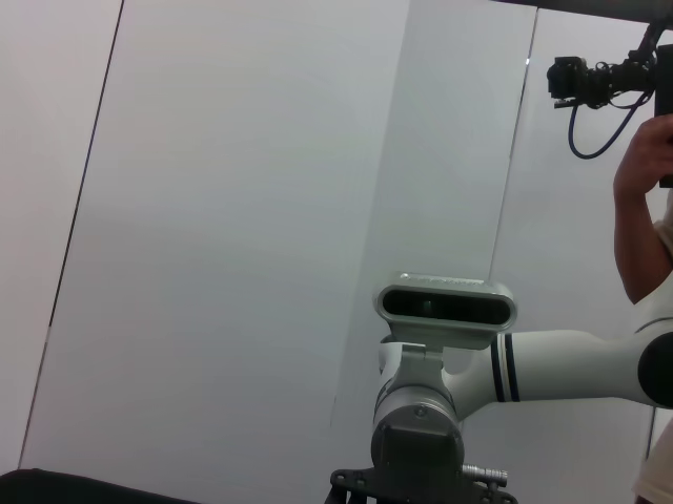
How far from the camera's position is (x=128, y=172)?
32.94 inches

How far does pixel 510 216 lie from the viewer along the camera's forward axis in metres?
1.368

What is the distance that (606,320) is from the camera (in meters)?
1.385

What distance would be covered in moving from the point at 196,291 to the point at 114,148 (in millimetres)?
213

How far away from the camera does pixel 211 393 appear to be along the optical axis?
0.843 m

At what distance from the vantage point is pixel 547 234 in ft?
4.510

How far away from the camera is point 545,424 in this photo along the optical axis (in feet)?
4.049

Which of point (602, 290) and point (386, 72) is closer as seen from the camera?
point (386, 72)

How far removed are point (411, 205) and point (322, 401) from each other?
1.962 ft

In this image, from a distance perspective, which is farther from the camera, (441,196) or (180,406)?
(441,196)

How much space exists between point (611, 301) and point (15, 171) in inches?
46.46

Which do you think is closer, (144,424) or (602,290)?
(144,424)

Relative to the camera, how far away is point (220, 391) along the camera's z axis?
0.843 metres

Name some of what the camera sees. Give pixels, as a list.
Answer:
- person (635, 179)

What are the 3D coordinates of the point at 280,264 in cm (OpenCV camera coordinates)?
(-6.6, 1.2, 85.1)

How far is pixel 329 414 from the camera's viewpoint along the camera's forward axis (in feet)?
2.808

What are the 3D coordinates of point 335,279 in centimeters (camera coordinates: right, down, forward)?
(0.9, 3.4, 85.6)

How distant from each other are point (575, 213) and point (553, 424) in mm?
451
